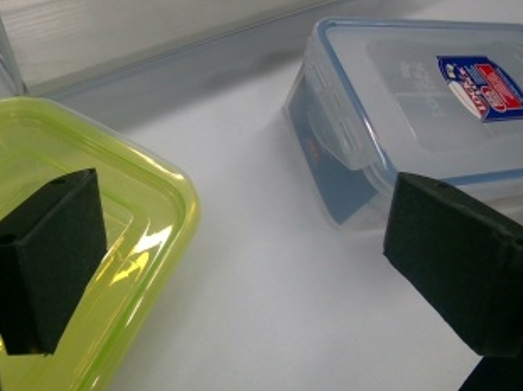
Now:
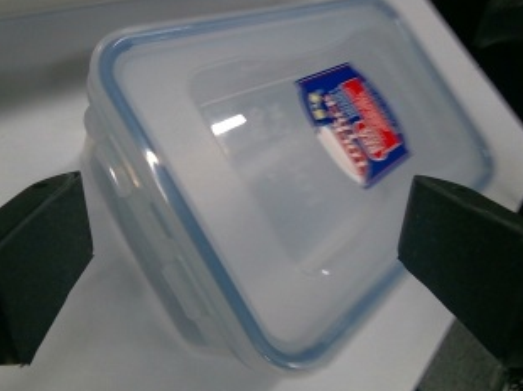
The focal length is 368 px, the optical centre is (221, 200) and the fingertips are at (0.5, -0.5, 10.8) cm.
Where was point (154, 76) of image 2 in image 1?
[345, 39]
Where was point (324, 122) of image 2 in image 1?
[456, 80]
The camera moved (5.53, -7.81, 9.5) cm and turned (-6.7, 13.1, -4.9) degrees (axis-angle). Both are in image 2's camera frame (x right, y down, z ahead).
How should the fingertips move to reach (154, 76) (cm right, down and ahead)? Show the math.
In image 1: (345, 39)
Lens distortion: small
Corrected for the turn = (345, 39) rotated by (6.7, -13.1, 4.9) degrees = (276, 3)
Parallax in x = 276 - 154 = 122 px
Pixels from centre = 276 - 221 = 55 px
Depth = (focal length · move right - pixels from centre · move ahead) / parallax = (368 · 5.53 - 55 · 9.5) / 122 = (2035.04 - 522.5) / 122 = 1512.54 / 122 = 12.4 cm
Right of the camera = (x - centre x) · depth / focal length = (154 - 221) · 12.4 / 368 = -2.3 cm
Down from the camera = (y - centre y) · depth / focal length = (76 - 200) · 12.4 / 368 = -4.2 cm
From the fingertips = (right, down, depth) - fingertips = (-2.3, -4.2, 12.4) - (0.5, -0.5, 10.8) = (-2.8, -3.7, 1.6) cm
Between the fingers? no
